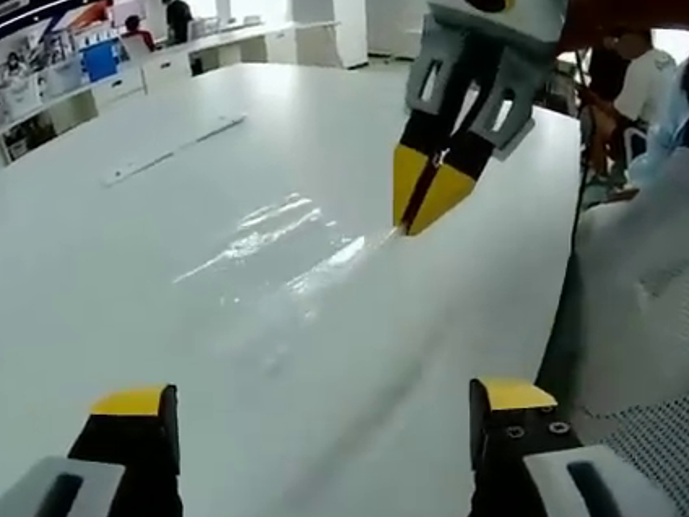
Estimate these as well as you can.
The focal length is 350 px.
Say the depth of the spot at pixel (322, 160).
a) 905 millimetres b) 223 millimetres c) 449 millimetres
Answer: c) 449 millimetres
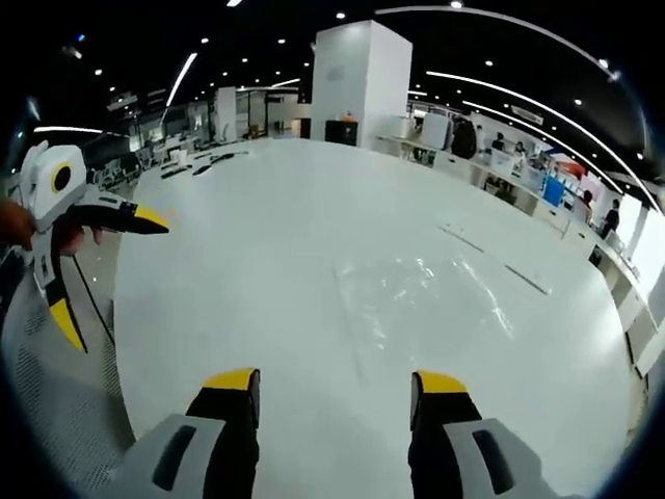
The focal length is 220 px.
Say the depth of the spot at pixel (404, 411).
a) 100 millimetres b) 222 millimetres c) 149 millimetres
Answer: c) 149 millimetres
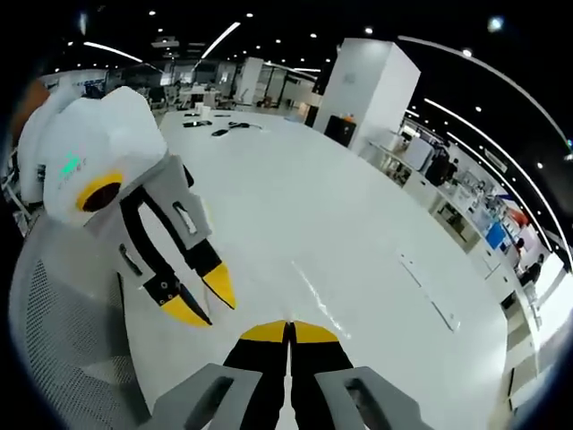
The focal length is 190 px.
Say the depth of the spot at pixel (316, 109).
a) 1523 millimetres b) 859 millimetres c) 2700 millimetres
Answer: c) 2700 millimetres
